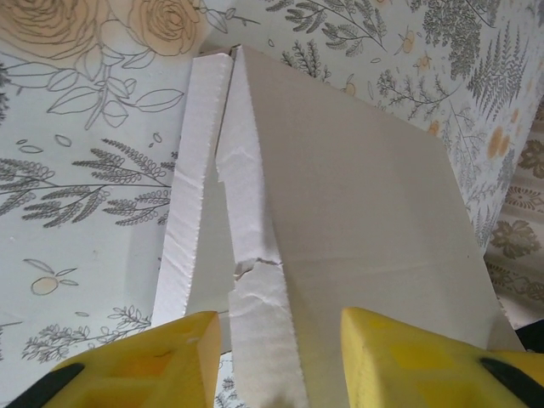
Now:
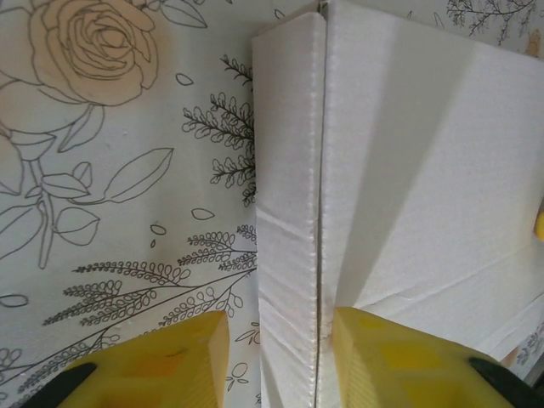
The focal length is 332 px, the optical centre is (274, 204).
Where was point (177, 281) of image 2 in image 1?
[155, 176]
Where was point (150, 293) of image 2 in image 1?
[137, 175]
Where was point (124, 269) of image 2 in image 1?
[129, 153]
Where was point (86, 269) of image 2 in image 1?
[108, 141]
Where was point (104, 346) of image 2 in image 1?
[99, 196]
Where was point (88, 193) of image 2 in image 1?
[128, 97]
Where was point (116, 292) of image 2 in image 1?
[119, 165]
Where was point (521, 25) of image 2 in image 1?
[426, 114]
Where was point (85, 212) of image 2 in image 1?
[122, 108]
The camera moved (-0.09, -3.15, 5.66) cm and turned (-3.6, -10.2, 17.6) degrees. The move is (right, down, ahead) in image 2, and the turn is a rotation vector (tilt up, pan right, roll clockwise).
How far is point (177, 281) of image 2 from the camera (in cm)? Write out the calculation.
In image 1: (155, 176)
Lens distortion: small
Corrected for the turn = (155, 176) rotated by (3.6, 10.2, -17.6) degrees = (211, 184)
Disparity in y = 184 − 281 = -97 px
Pixels from centre = 184 − 204 = -20 px
Depth = (focal length × move down − pixels from centre × move ahead) / disparity = (332 × (-3.15) − (-20) × 5.66) / (-97) = (-1045.8 − (-113.2)) / (-97) = -932.6 / (-97) = 9.6 cm
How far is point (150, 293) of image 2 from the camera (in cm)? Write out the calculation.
In image 1: (137, 175)
Lens distortion: small
Corrected for the turn = (137, 175) rotated by (3.6, 10.2, -17.6) degrees = (196, 188)
Disparity in y = 188 − 293 = -105 px
Pixels from centre = 188 − 204 = -16 px
Depth = (focal length × move down − pixels from centre × move ahead) / disparity = (332 × (-3.15) − (-16) × 5.66) / (-105) = (-1045.8 − (-90.56)) / (-105) = -955.24 / (-105) = 9.1 cm
